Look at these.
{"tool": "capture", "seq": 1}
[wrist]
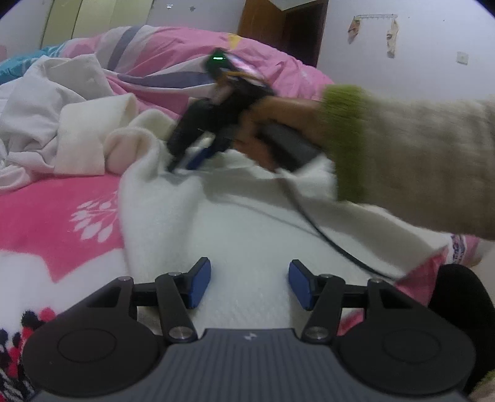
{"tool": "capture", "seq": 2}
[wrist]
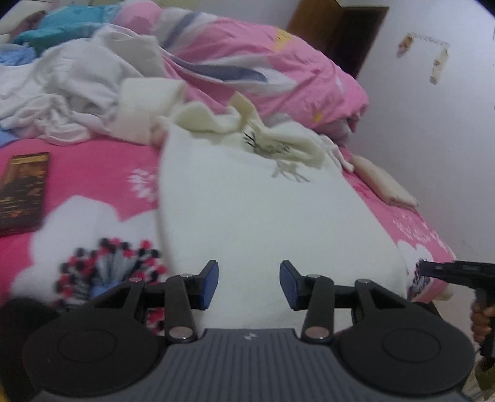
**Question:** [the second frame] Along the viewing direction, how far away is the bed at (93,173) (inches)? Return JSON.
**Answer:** {"estimate_in": 9.9}

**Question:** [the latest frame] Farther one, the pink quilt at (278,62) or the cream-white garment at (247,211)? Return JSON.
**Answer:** {"estimate": "pink quilt"}

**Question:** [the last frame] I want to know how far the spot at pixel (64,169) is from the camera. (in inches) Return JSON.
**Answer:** {"estimate_in": 9.2}

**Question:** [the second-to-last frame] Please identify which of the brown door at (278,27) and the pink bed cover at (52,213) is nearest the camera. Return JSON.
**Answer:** {"estimate": "pink bed cover"}

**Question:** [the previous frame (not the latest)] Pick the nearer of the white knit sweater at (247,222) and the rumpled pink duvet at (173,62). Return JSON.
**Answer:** {"estimate": "white knit sweater"}

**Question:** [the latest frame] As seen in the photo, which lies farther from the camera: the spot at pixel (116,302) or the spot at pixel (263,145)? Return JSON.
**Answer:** {"estimate": "spot at pixel (263,145)"}

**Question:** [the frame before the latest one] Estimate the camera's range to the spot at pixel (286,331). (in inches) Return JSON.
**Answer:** {"estimate_in": 2.4}

